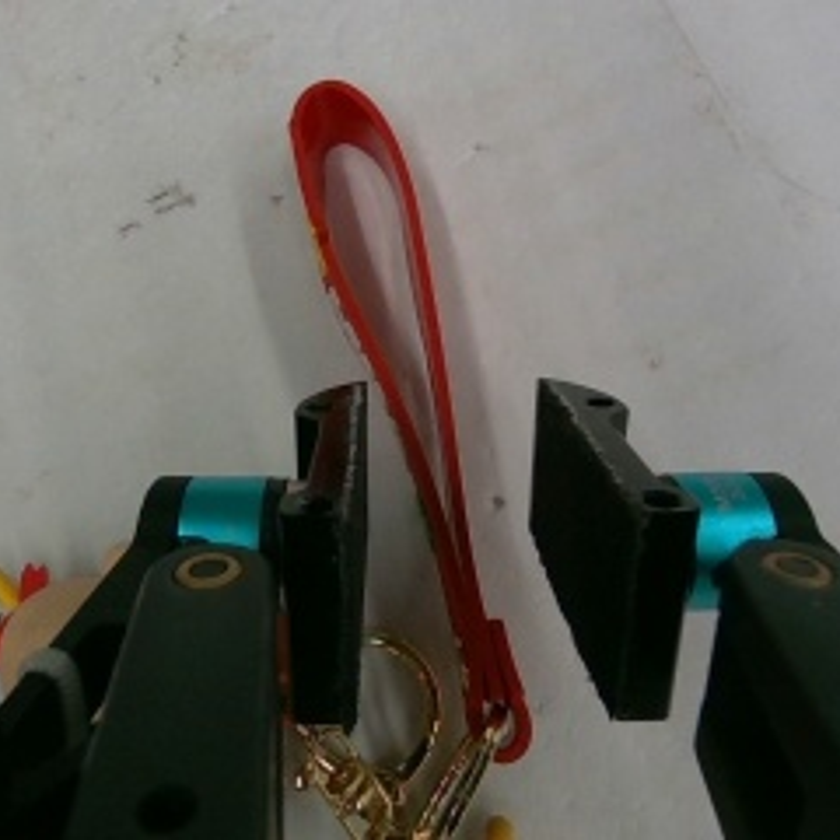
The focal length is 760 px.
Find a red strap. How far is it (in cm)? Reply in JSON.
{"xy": [334, 113], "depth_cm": 13.9}
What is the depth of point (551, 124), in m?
0.137
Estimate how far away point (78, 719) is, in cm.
6.2
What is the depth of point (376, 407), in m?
0.131
